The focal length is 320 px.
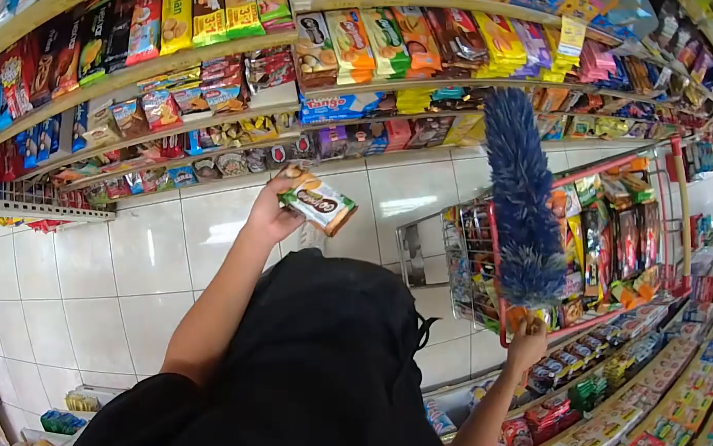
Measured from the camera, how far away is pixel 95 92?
14.56 inches

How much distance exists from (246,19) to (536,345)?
2.378ft

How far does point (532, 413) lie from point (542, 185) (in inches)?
37.58

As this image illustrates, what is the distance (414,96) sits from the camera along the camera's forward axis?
78.6 centimetres

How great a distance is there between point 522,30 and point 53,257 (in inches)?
78.30

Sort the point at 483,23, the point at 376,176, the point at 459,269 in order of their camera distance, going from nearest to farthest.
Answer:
1. the point at 483,23
2. the point at 459,269
3. the point at 376,176

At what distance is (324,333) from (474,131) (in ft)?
3.350

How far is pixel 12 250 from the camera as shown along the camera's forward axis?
95.8cm

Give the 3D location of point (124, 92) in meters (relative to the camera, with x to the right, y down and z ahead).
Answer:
(-0.542, -0.322, 0.572)

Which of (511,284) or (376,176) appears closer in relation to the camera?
(511,284)

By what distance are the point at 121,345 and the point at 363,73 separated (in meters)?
1.470

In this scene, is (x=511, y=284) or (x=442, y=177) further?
(x=442, y=177)

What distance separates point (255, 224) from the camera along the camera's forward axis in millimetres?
442

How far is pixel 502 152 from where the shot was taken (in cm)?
55.9

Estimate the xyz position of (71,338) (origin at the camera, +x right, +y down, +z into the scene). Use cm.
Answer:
(-139.5, 61.0, 104.6)

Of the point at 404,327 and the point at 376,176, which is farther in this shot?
the point at 376,176

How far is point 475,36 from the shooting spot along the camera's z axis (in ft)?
1.676

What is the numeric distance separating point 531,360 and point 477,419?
0.155 metres

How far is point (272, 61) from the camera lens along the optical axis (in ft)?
2.029

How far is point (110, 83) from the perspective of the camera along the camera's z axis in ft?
1.202

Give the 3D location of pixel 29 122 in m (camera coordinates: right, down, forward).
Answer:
(-0.611, -0.199, 0.344)

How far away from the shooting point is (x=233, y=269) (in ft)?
1.256

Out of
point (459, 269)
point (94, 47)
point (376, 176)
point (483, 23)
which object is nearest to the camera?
point (94, 47)
